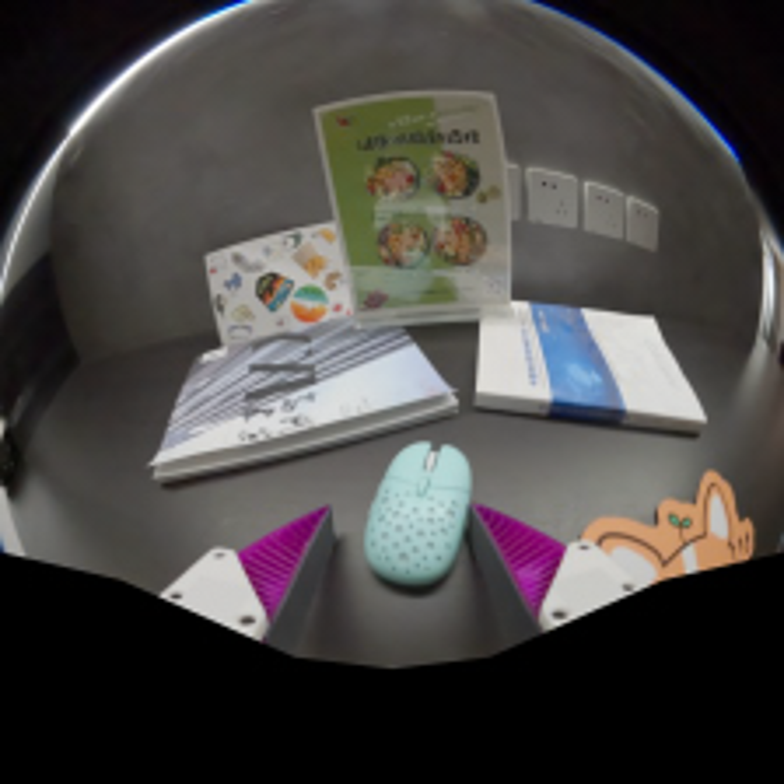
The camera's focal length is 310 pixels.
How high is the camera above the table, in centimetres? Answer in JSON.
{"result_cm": 19.5}
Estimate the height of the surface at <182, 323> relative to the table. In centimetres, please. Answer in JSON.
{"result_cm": 3.3}
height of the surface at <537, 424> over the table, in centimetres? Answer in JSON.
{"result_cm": 0.0}
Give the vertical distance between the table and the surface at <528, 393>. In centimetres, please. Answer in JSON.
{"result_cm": 2.2}
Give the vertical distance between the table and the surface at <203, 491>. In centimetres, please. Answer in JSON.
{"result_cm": 0.0}
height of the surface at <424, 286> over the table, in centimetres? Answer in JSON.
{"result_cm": 6.4}
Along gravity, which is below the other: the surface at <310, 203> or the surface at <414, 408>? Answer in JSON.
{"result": "surface at <414, 408>"}
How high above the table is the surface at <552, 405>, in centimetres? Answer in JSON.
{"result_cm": 1.6}
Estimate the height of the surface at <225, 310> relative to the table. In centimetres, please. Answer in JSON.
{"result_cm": 6.1}
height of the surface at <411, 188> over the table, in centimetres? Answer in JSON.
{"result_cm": 19.1}
